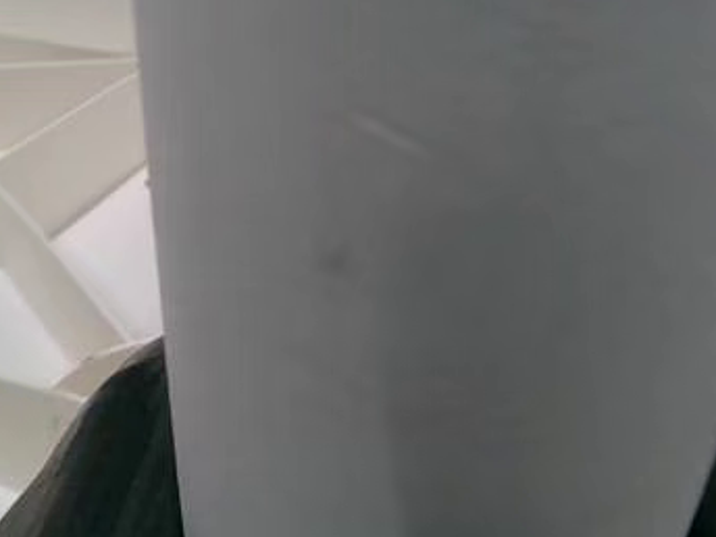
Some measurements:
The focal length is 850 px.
1. Figure out whether the spot at pixel 271,473 or the spot at pixel 9,169 is nearer the camera.
The spot at pixel 271,473 is the nearer one.
2. Report the depth value at the spot at pixel 109,175. (in inches)
It's 10.3 in away.
3. What is the depth value of the spot at pixel 229,533 (inches)?
Roughly 2.2 in.
4. Looking at this photo, what's the depth of the spot at pixel 232,513 (inches)?
Its depth is about 2.2 in.
5. Is the spot at pixel 132,448 at less than 5 in from the camera?
Yep
6. Would the spot at pixel 28,498 be more than 2 in from the camera in this shot?
Yep
7. I want to know how far the spot at pixel 232,513 is from the spot at pixel 9,169. (in inches)
It's about 8.5 in.
